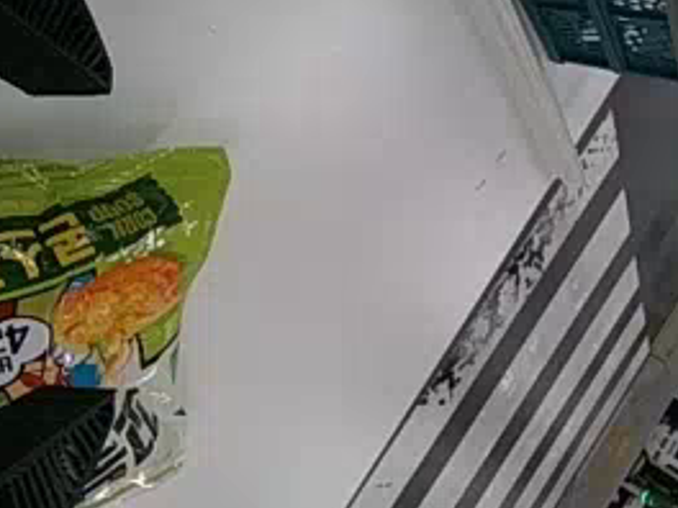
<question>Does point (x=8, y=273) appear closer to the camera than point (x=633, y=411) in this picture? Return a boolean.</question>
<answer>true</answer>
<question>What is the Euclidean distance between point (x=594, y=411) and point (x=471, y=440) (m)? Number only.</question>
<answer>2.54</answer>
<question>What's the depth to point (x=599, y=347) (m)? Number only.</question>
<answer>4.26</answer>
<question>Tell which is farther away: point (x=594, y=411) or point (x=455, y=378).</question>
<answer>point (x=594, y=411)</answer>
